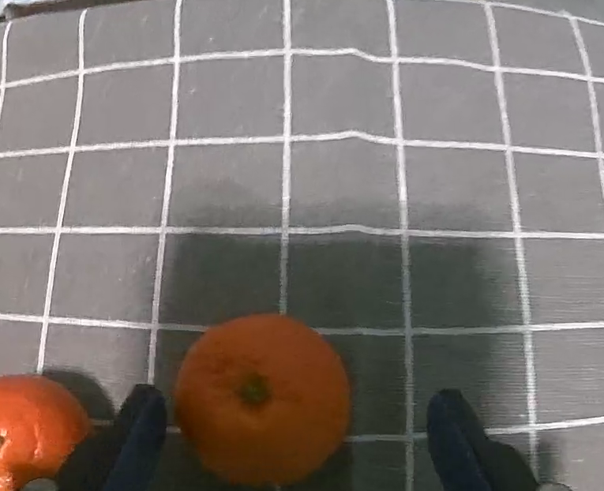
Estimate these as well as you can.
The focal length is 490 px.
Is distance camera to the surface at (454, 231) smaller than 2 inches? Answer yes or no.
No
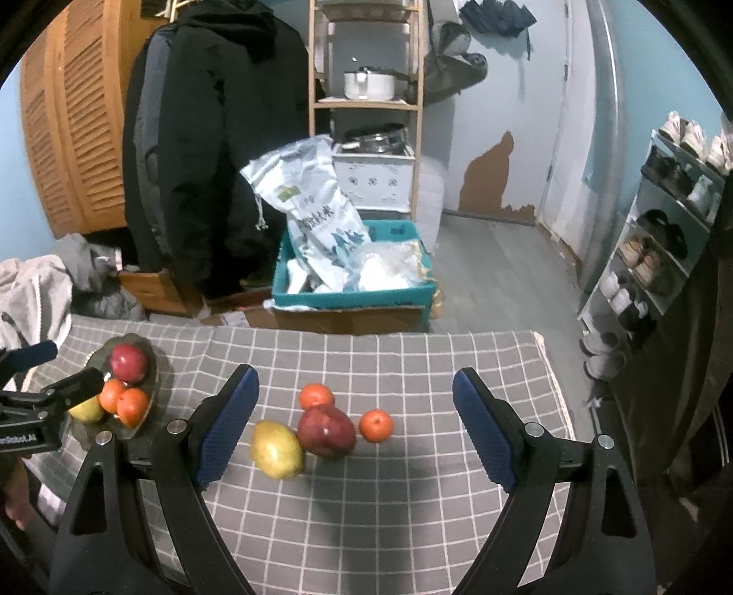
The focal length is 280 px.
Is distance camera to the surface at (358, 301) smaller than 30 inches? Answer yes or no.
Yes
